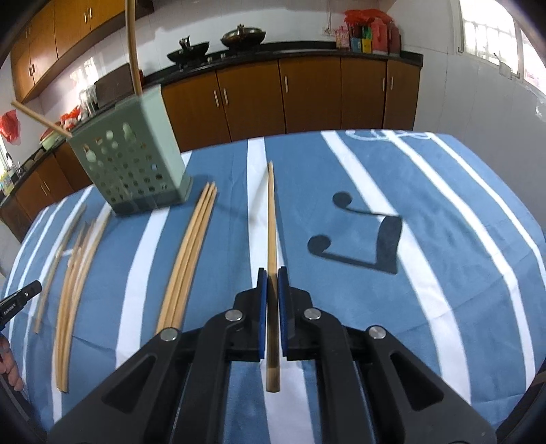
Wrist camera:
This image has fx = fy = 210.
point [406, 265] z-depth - 156mm
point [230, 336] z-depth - 69mm
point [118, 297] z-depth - 162mm
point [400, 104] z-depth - 1247mm
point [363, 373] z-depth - 57mm
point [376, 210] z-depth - 206mm
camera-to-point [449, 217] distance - 184mm
